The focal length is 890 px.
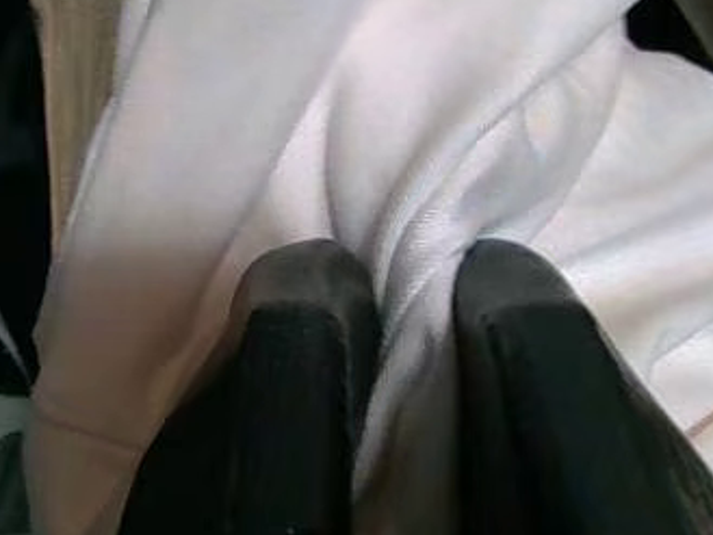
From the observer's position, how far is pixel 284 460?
0.063m

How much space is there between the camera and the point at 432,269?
0.090 meters

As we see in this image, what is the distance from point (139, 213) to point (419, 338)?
3.9cm

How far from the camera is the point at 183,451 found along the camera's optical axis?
0.222ft

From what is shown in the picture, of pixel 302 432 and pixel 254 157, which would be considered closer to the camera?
pixel 302 432

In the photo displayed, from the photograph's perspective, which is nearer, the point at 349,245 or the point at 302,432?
the point at 302,432

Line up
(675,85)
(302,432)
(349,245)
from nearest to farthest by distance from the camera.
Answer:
(302,432)
(349,245)
(675,85)

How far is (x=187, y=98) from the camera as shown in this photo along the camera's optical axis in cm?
10.2

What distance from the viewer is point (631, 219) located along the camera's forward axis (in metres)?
0.119

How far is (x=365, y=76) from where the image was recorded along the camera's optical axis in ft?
0.330

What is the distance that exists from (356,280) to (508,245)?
17mm

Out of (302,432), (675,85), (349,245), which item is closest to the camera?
(302,432)

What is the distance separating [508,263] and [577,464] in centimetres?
2.7

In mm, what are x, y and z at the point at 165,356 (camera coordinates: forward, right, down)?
(101, -22, 10)

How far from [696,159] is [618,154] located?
0.013 meters

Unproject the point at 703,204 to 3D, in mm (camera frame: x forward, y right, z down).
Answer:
(125, 48, -9)

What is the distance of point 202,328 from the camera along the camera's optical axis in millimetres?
100

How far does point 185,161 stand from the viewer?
0.102m

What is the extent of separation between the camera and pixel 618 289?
0.116 metres

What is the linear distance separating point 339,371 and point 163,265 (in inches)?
1.51

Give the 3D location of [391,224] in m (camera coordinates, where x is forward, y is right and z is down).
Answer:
(0.092, 0.004, -0.005)
